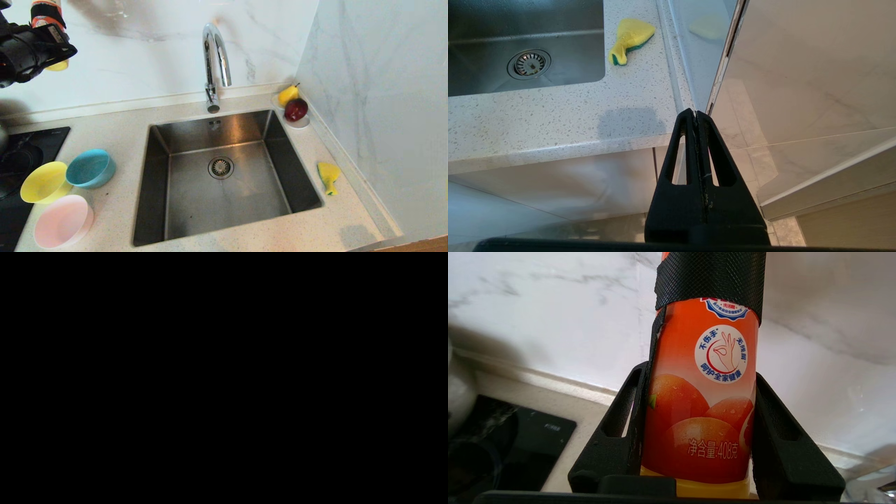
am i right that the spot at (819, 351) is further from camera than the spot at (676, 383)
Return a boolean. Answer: true
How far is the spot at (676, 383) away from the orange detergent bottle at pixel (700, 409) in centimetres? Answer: 1.5 cm
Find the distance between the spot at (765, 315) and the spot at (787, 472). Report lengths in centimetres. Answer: 16.9 cm
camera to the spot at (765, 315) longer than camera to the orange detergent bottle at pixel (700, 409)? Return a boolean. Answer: true
